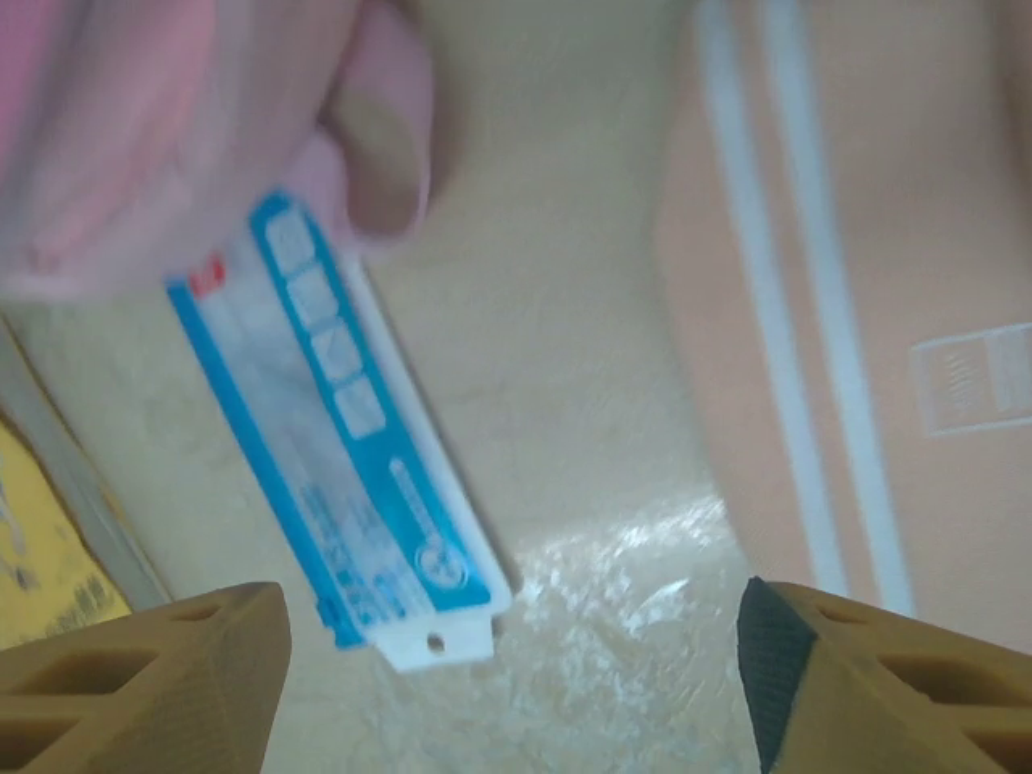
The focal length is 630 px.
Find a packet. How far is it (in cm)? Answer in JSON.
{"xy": [347, 452], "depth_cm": 22.4}
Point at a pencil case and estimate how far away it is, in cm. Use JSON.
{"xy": [855, 323], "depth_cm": 14.7}
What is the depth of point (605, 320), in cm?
18.2
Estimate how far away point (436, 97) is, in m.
0.181
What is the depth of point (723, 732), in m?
0.207
